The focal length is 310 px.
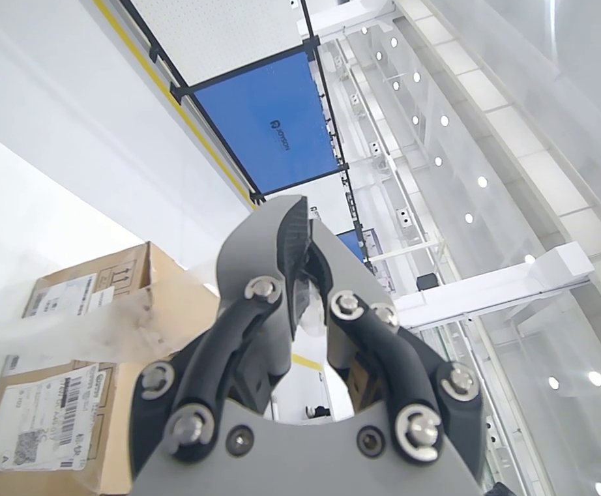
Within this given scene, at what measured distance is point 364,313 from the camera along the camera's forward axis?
3.42 inches

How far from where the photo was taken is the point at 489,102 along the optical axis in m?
4.680

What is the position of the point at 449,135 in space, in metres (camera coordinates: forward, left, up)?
(5.754, -2.872, 2.168)

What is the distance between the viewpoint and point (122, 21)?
179.9 cm

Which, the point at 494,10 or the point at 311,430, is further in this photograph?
the point at 494,10

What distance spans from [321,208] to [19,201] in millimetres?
3690

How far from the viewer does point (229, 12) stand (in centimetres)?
187.2

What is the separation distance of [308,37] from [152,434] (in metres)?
2.570

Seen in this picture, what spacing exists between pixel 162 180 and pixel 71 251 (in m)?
1.572

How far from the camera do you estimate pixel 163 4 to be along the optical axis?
5.787 ft

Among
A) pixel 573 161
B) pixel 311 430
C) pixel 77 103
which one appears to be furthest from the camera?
pixel 573 161

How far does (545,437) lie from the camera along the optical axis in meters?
5.424

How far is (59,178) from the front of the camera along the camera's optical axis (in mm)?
1157

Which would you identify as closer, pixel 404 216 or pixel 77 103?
pixel 77 103

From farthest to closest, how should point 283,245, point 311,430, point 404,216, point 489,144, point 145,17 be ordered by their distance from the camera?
point 404,216
point 489,144
point 145,17
point 283,245
point 311,430

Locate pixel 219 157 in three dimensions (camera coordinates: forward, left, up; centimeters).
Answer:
(290.4, 76.2, 86.1)

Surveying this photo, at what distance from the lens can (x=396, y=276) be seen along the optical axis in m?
6.220

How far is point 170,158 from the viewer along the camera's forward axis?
6.577ft

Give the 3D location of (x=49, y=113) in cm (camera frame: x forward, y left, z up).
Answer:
(117.0, 100.2, 53.3)

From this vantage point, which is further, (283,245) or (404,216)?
(404,216)

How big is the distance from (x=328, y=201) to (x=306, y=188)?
1.338ft

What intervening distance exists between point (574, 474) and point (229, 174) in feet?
24.236

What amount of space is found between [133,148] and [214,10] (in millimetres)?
1062
